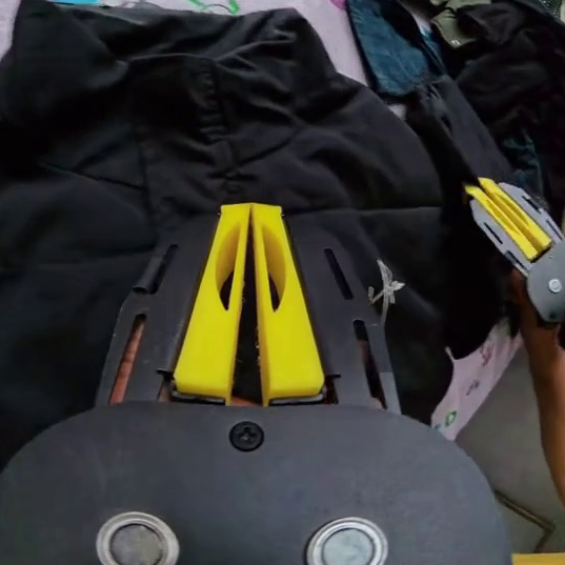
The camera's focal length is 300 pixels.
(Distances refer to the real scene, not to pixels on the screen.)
How far would I have to move to get from pixel (x=340, y=4) to pixel (x=213, y=168) in a straight line? Answer in a sentence.
Answer: A straight line from pixel (x=340, y=4) to pixel (x=213, y=168) would be 32.8 centimeters long.
How far would I have to move to get from pixel (x=105, y=210) to pixel (x=473, y=347) in a straight line? Answer in a sentence.
Answer: A straight line from pixel (x=105, y=210) to pixel (x=473, y=347) would be 50.9 centimeters long.
How far would I have to move to get from pixel (x=148, y=175) to pixel (x=456, y=429) in a straight line? Answer in a sentence.
Answer: A straight line from pixel (x=148, y=175) to pixel (x=456, y=429) would be 93.6 centimeters long.
Distance to pixel (x=402, y=221) exceeds distance to pixel (x=148, y=175) by how much? Answer in a sentence.
Answer: The offset in depth of pixel (x=402, y=221) relative to pixel (x=148, y=175) is 10.9 centimeters.
